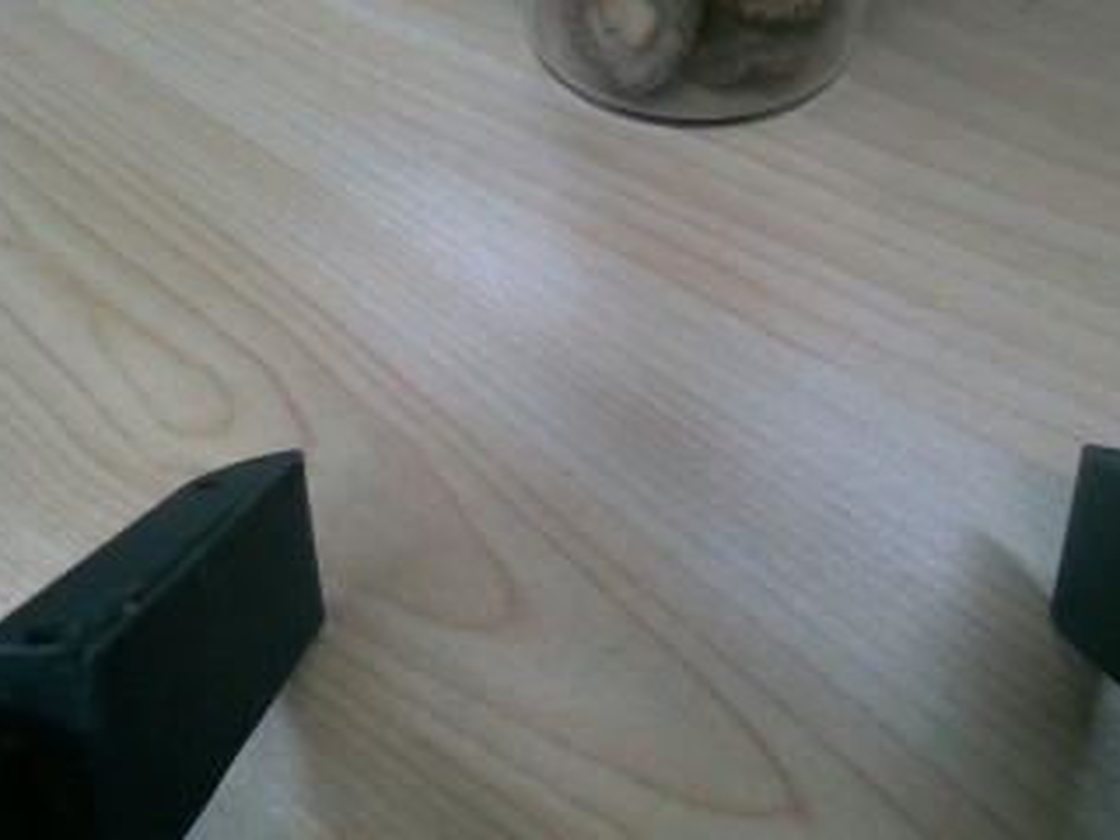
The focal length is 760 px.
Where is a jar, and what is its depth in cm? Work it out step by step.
Pixel: (666, 61)
Endpoints: (544, 61), (845, 61)
Size in pixels = 845 - 544 = 301 px
True size: about 4.6 cm
Depth = focal length * true size / size in pixels = 760 * 4.6 / 301 = 11.6 cm
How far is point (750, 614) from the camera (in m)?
0.08
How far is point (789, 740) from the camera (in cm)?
7.4
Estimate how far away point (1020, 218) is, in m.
0.10
